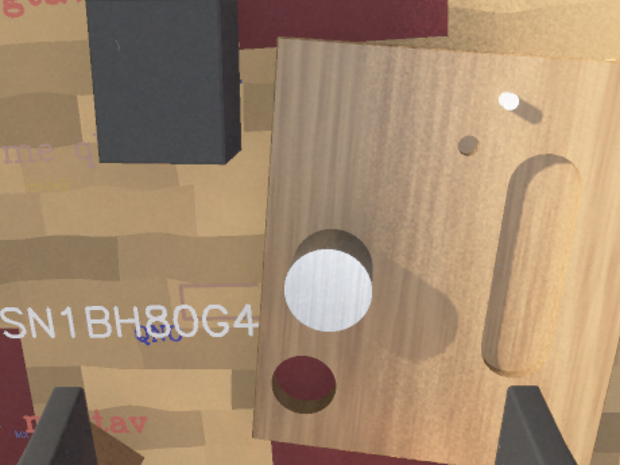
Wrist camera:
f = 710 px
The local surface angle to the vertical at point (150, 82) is 90 degrees.
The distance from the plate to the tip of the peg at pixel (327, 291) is 2 centimetres.
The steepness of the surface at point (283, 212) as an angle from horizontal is 0 degrees.
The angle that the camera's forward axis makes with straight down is 17 degrees.
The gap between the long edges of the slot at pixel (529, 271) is 2 centimetres.
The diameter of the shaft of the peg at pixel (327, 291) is 3 centimetres.
